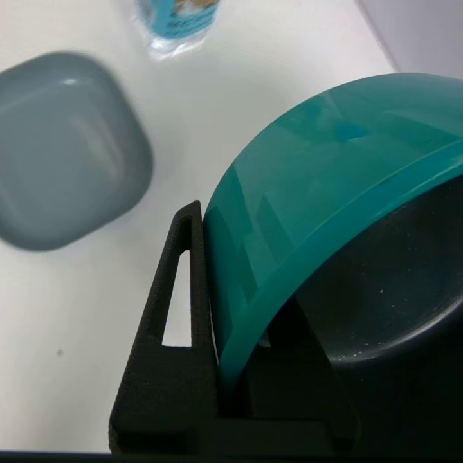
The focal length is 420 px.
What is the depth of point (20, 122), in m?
0.33
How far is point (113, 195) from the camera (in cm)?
33.3
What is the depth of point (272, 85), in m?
0.37
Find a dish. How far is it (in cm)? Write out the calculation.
Position in the image: (48, 151)
Endpoints: (7, 69), (93, 232)
Size in the image = √((93 − 7)² + (232 − 69)²) = 184 px
True size ≈ 14.8 cm
Distance from the camera = focal length × true size ÷ size in the image = 420 × 14.8 ÷ 184 = 33.8 cm
